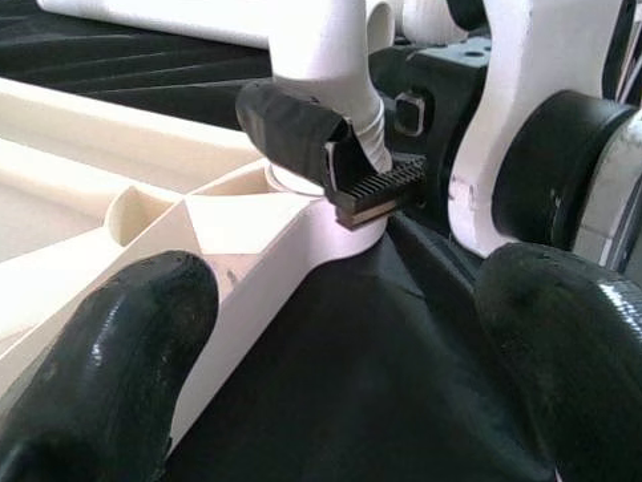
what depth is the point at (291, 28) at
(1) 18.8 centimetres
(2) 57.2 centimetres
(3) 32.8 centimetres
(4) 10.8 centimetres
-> (1)
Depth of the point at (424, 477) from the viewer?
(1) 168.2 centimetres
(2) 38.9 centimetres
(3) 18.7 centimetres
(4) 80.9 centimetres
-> (3)
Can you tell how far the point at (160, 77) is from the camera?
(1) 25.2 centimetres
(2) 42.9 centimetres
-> (2)
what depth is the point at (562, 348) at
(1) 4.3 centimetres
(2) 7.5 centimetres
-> (2)
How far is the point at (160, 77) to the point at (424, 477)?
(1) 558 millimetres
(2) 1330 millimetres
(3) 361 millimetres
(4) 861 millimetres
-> (3)
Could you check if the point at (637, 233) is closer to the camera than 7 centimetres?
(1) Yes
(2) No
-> (2)
